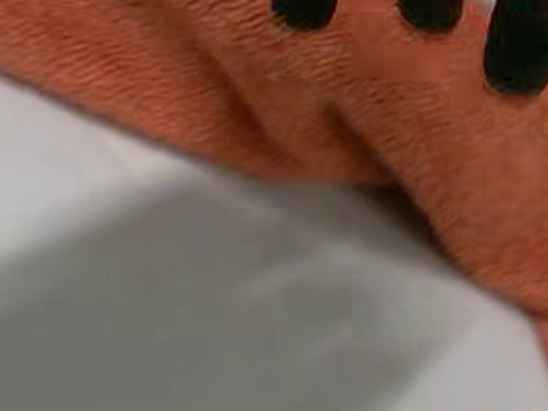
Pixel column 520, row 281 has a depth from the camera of 260 mm.
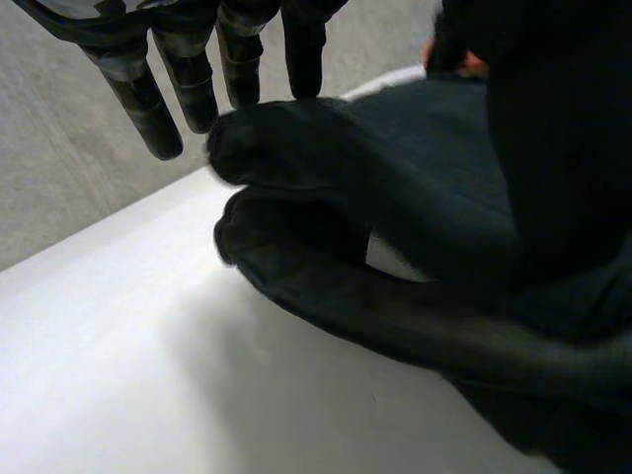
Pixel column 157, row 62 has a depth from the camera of 589 mm.
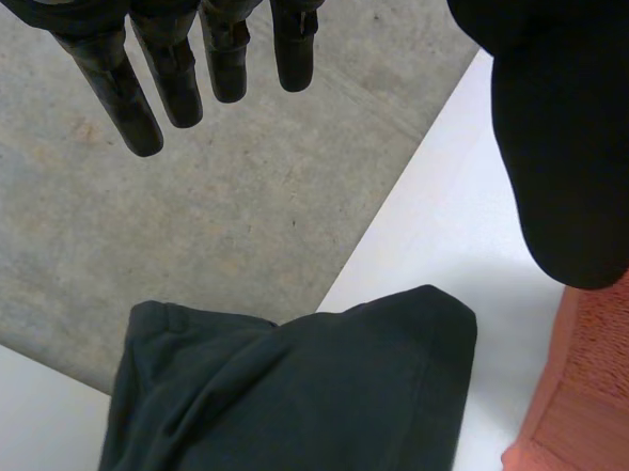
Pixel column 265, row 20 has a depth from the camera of 575 mm.
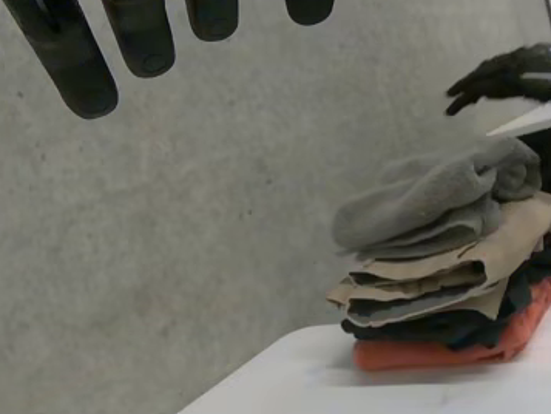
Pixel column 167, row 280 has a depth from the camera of 847 mm.
